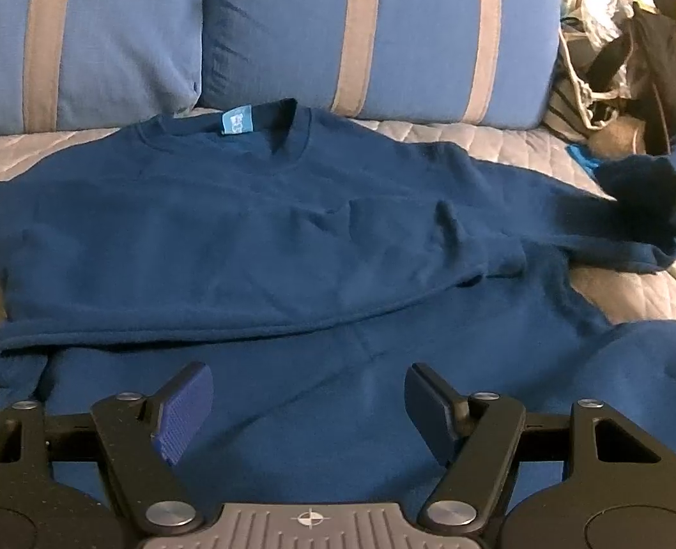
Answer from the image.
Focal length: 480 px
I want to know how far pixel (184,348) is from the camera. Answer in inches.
10.4
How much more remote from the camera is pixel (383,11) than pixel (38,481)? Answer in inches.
18.4
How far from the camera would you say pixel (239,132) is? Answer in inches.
19.3
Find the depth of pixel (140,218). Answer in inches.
12.9
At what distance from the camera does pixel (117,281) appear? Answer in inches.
10.9
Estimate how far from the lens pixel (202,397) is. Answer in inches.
4.7
